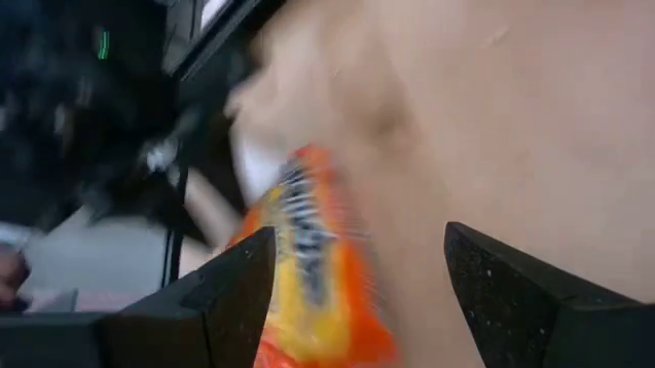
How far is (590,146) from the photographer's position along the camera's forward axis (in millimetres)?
111

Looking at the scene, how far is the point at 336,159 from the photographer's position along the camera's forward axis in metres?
0.189

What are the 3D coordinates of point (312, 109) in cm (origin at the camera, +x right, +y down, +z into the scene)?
(-1.0, -4.9, 22.0)

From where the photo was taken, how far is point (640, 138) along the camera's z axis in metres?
0.103

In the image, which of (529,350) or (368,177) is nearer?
(529,350)

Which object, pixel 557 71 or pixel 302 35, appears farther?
pixel 302 35

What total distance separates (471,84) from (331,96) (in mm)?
89

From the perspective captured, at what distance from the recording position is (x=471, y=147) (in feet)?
0.455

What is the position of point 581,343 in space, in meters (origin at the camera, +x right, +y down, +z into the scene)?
(0.042, 0.026, 0.055)

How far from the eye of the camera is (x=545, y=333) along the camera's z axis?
0.204 feet

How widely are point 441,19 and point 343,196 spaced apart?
0.104 m

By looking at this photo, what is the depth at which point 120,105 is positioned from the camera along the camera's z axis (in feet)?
0.599

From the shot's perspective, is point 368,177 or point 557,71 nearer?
point 557,71

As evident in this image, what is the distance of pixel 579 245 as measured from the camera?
104 mm

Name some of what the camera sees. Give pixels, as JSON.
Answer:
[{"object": "orange packet", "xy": [306, 277]}]

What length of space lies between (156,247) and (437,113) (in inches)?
10.88

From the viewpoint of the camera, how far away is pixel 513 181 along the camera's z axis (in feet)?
0.405

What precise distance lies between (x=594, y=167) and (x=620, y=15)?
0.185ft
